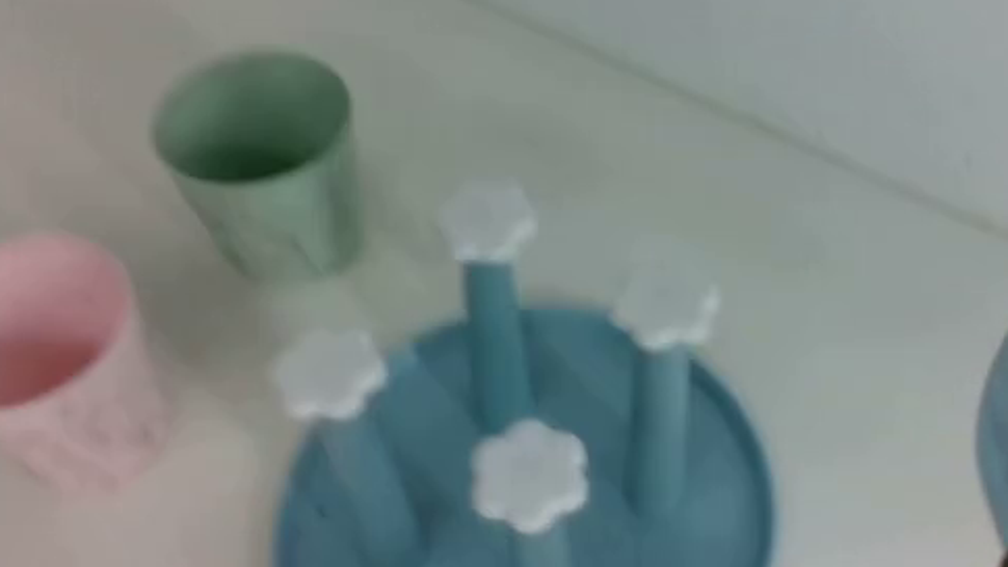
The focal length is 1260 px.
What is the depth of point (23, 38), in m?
0.67
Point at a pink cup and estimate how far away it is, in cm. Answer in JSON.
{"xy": [44, 354], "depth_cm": 50.0}
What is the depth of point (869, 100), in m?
0.57
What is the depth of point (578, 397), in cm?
52.2
